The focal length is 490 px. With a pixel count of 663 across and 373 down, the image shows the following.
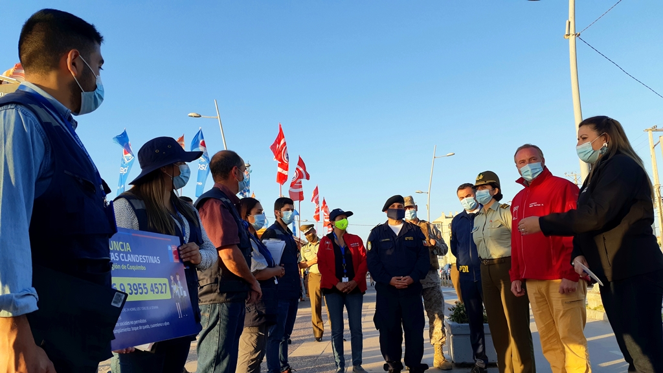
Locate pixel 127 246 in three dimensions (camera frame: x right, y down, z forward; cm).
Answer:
(-109, 32, 261)

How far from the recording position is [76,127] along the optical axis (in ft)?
6.72

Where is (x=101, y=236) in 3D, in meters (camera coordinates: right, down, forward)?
(-0.88, 0.19, 1.86)

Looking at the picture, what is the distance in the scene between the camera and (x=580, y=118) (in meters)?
11.6

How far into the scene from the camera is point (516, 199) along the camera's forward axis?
5.03 meters

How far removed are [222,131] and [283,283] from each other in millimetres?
16374

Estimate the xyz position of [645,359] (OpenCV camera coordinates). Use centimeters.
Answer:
(198, 109, 307)

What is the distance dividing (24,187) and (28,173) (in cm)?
5

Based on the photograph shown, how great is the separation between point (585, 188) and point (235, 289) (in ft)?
9.34

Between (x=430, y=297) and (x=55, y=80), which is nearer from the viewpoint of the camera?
(x=55, y=80)

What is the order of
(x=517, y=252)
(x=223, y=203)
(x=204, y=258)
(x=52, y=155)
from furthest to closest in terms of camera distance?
(x=517, y=252) > (x=223, y=203) > (x=204, y=258) > (x=52, y=155)

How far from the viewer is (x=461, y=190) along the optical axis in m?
7.93

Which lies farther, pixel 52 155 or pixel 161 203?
pixel 161 203

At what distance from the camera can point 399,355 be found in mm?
6586

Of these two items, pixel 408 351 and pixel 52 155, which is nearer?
pixel 52 155

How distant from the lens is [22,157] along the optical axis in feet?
5.11

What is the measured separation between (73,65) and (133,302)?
1.24 meters

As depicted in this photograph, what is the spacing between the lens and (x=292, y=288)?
699 centimetres

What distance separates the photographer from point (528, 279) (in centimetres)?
457

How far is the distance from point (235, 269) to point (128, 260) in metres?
1.23

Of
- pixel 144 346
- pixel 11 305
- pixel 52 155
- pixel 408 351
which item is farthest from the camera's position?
pixel 408 351

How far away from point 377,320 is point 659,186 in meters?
32.7

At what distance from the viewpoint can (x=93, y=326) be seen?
5.47 ft
